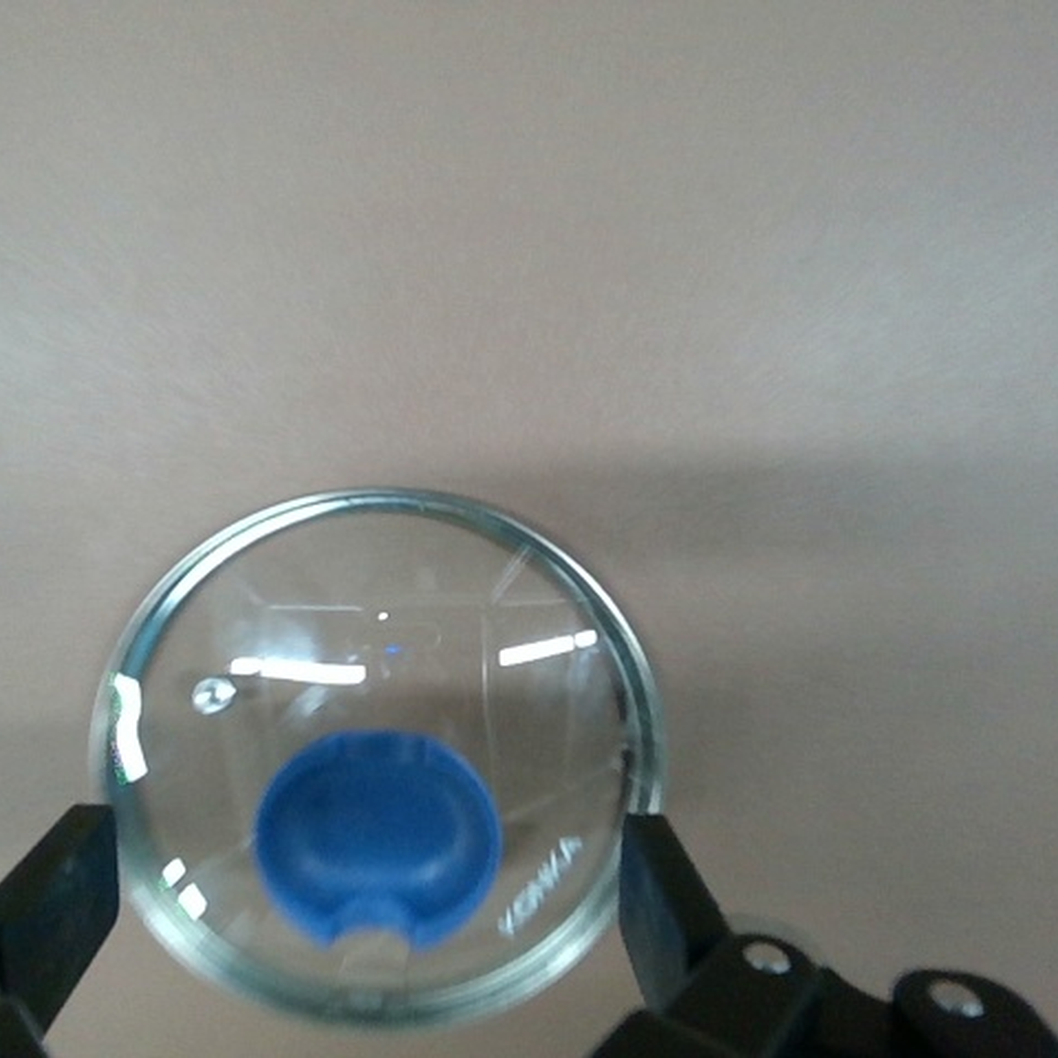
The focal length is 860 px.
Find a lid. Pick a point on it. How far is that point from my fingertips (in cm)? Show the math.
Where the fingertips would meet: at (369, 861), depth ≈ 16.4 cm
Lid: at (380, 715), depth ≈ 26.4 cm
Ahead = object depth − fingertip depth = 26.4 − 16.4 = 10.0 cm
Right of the fingertips ≈ -0.3 cm
Down from the fingertips ≈ -0.8 cm
Total distance = √(ahead² + right² + down²) = √(10.0² + (-0.3)² + (-0.8)²) = 10.0 cm
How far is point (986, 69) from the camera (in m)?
0.246
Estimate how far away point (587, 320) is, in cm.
25.2
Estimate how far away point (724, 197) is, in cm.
24.9
